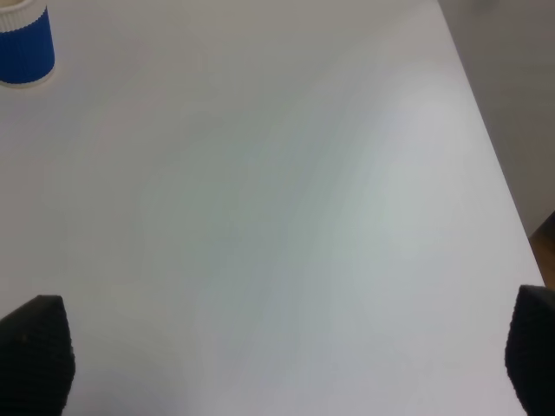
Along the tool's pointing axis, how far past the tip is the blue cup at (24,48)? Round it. 12 inches.
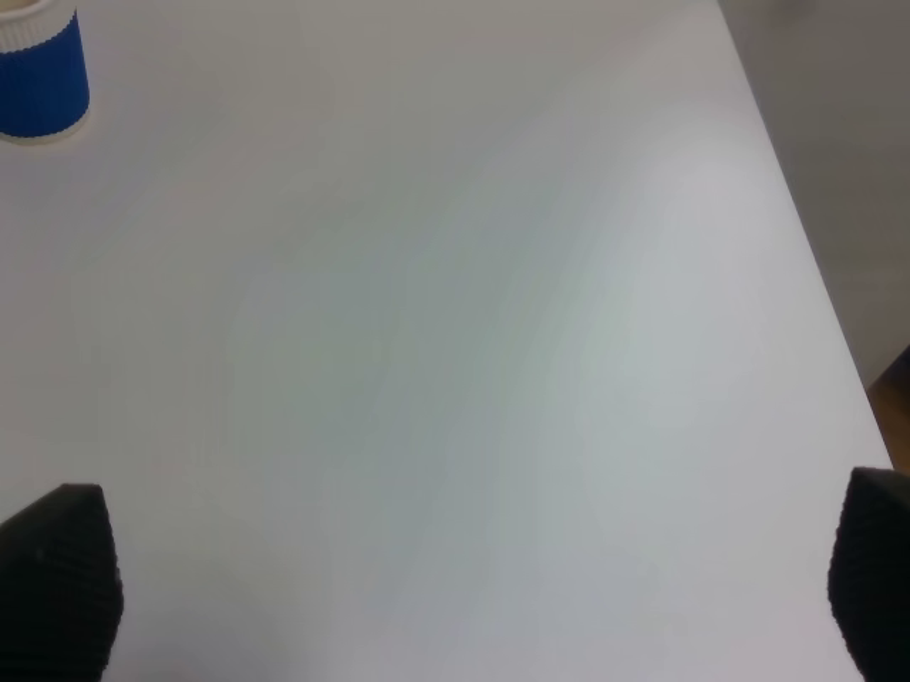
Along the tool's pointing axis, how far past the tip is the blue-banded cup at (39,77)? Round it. 12 inches.
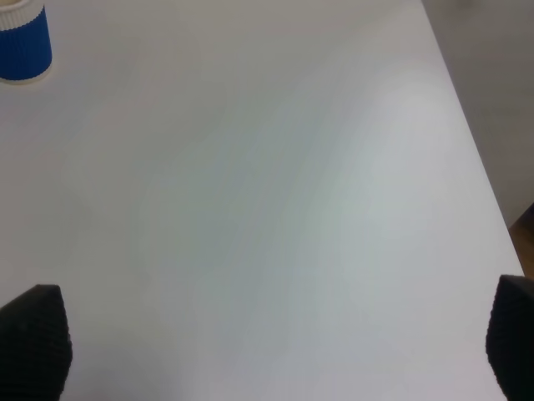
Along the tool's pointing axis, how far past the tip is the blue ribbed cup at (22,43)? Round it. 12 inches.
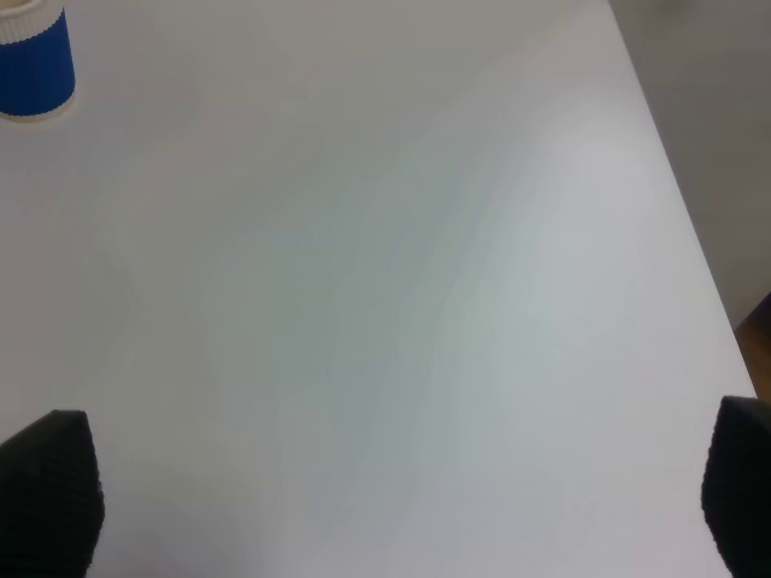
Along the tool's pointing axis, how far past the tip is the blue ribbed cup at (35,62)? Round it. 12 inches.
